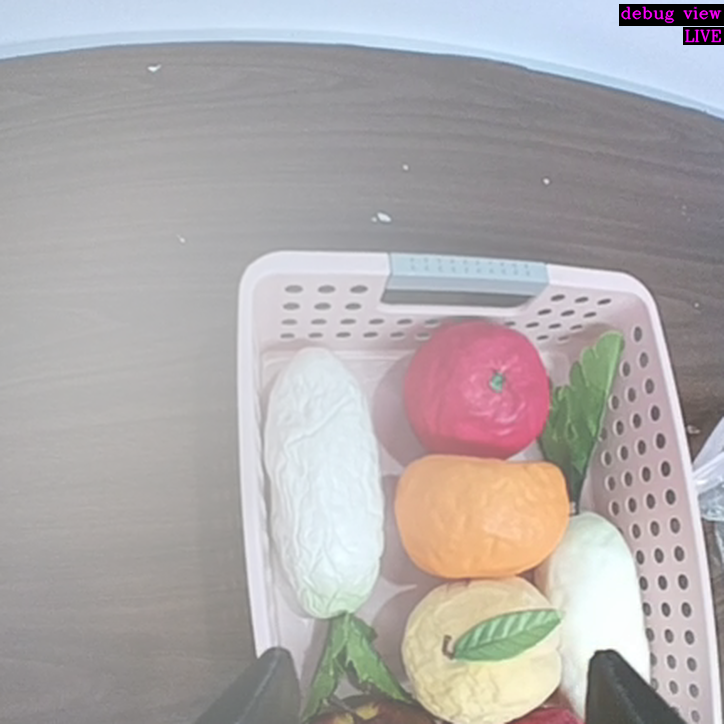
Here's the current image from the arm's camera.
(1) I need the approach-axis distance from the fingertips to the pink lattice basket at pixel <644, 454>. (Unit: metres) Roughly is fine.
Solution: 0.18 metres
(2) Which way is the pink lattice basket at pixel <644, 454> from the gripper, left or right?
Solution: right
